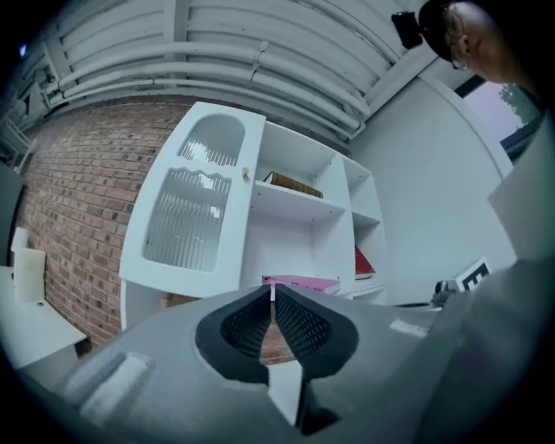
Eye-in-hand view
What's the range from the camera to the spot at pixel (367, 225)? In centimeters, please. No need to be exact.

65

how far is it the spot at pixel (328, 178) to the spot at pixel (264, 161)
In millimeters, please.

364

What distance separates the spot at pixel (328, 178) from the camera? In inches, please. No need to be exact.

26

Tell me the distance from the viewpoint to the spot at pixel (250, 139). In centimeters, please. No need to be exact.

40

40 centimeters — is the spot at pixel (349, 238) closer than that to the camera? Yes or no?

no

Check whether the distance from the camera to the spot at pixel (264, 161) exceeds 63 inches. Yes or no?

no

